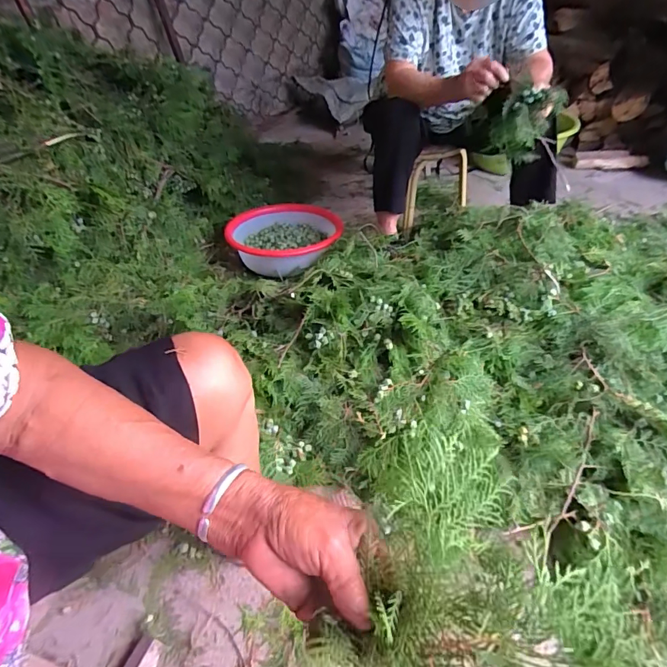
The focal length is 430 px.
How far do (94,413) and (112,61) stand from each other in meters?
1.564

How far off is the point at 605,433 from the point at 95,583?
2.917 feet

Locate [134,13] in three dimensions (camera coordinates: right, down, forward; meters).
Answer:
(-0.810, -1.301, 1.759)

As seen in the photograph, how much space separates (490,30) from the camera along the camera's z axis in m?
1.129

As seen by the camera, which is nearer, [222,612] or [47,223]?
[222,612]

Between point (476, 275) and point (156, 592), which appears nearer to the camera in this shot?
point (156, 592)

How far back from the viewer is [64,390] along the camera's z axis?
12.30 inches

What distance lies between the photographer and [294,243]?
137.8cm

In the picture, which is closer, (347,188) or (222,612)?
(222,612)

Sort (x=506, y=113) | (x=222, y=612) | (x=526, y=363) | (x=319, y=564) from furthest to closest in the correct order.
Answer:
(x=506, y=113)
(x=526, y=363)
(x=222, y=612)
(x=319, y=564)

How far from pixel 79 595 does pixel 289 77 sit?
2545 millimetres

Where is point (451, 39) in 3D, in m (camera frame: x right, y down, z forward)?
(0.305, -0.762, 1.122)

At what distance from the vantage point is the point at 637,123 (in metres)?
1.798

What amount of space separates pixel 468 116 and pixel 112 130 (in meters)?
1.031

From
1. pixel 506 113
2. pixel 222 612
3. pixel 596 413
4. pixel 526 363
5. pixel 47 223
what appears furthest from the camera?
pixel 47 223

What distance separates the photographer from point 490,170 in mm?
1900

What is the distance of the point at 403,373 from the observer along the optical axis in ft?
2.729

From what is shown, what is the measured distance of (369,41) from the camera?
234.9cm

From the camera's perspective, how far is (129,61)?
1.468 m

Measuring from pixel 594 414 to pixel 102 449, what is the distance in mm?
764

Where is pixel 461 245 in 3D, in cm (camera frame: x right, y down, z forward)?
(31.0, -21.3, 104.7)

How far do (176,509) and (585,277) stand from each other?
2.913 ft

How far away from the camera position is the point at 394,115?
124.2 cm
